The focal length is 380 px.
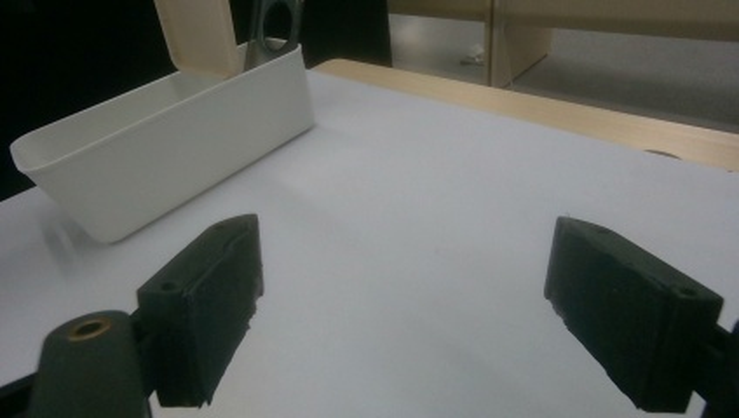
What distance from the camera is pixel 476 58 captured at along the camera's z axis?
7.483 ft

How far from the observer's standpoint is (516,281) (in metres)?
0.25

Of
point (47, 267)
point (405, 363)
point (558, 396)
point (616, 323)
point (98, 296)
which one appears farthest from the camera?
point (47, 267)

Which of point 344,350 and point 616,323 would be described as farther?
point 344,350

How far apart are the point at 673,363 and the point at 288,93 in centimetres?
40.7

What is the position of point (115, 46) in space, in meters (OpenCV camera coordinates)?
(-0.567, -0.366, 0.843)

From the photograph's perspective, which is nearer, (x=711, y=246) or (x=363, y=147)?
(x=711, y=246)

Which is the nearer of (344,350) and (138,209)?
(344,350)

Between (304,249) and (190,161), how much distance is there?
0.512 feet

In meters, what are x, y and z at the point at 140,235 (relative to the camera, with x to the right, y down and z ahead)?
(-0.216, 0.025, 0.356)

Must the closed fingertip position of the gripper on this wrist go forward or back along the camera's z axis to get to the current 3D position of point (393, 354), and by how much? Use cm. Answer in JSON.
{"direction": "forward", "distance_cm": 11.6}

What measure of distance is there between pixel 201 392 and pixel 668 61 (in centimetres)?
245.7

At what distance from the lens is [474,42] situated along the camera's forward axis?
2473 millimetres

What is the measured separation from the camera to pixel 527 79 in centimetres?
196.9

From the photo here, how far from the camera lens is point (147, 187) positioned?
347mm

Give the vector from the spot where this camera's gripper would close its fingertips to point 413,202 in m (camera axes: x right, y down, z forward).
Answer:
(0.030, -0.012, 0.217)

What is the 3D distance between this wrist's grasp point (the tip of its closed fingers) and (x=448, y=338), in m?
0.14

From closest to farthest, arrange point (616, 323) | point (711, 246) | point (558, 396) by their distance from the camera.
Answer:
1. point (616, 323)
2. point (558, 396)
3. point (711, 246)

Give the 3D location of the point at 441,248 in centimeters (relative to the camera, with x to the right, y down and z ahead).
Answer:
(5.5, 2.9, 28.5)

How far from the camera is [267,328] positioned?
25.6 cm

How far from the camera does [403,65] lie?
94.31 inches

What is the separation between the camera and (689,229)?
25.9 cm

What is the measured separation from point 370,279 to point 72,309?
0.24 meters

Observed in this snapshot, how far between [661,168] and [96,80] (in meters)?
1.03

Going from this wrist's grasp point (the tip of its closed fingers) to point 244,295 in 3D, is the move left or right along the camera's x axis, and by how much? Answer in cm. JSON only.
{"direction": "left", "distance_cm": 3.7}

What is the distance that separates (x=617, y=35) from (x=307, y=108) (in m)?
2.47

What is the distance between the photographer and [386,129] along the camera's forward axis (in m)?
0.43
